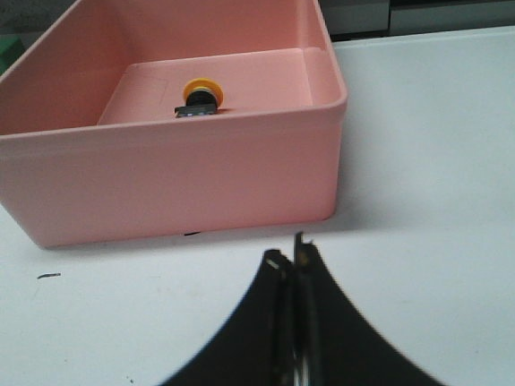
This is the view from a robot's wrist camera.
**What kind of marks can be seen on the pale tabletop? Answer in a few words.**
small dark scuffs

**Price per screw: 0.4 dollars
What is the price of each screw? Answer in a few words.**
0.4 dollars

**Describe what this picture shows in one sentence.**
A pink open-topped bin with a small yellow and black object inside sits on a pale table, with a dark gripper in the foreground.

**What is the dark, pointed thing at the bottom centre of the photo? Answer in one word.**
gripper

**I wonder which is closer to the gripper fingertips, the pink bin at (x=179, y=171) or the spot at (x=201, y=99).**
pink bin

